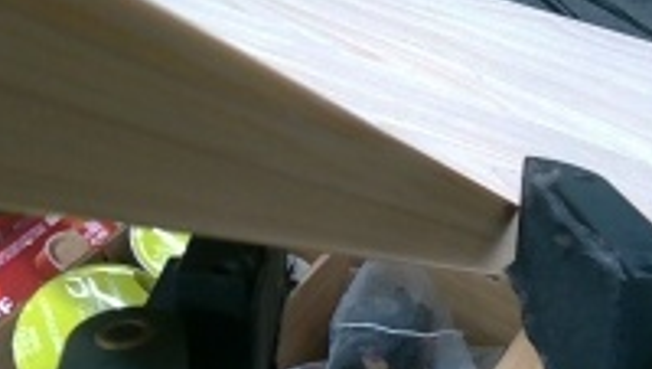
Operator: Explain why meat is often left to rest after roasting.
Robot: Resting lets the juices settle back through the meat so that less runs out when it is cut.
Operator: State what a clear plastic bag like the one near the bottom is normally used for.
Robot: Holding or storing items
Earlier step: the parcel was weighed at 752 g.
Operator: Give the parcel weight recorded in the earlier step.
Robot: 752 g
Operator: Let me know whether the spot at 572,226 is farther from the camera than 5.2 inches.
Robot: no
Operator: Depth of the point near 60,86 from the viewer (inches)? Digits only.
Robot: 1.7
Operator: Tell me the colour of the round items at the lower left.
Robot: The round items are yellow-green.
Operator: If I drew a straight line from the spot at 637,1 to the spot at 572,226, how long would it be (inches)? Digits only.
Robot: 74.3
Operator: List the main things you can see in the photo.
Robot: Wooden board, dark gripper parts, yellow-green round items, red packaging, clear plastic bag
